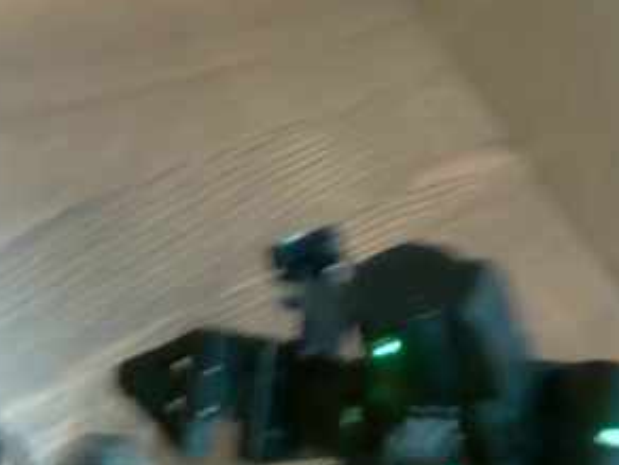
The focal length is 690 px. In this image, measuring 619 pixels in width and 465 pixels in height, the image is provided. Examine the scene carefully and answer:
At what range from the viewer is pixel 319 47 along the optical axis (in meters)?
0.84

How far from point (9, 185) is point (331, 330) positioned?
0.998 feet

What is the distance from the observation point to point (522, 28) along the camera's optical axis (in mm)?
911

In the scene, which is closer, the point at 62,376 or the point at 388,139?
the point at 62,376

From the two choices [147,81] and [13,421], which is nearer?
[13,421]

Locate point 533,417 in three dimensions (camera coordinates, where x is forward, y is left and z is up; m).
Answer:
(0.318, -0.101, -0.084)

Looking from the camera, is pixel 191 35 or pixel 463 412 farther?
pixel 191 35

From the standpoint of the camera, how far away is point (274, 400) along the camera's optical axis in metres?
0.37

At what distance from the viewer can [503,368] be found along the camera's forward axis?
0.979 feet

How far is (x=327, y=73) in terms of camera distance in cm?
82.4

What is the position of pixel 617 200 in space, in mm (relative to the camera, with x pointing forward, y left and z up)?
(912, -398, 41)

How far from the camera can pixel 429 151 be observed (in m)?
0.86

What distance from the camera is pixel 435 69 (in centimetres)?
96.0

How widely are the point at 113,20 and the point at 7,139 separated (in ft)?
0.63

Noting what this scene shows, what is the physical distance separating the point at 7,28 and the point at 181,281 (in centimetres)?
28.0

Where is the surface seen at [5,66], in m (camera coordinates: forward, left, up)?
(0.585, 0.265, 0.144)

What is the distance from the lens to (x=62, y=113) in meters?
0.59

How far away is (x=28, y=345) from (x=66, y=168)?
15.8cm

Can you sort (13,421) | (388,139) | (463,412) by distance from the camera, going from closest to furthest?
(463,412) < (13,421) < (388,139)

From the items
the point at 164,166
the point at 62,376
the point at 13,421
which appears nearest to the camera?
the point at 13,421

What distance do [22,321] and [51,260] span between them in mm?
56

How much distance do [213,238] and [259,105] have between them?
186 millimetres

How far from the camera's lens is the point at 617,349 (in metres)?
0.88
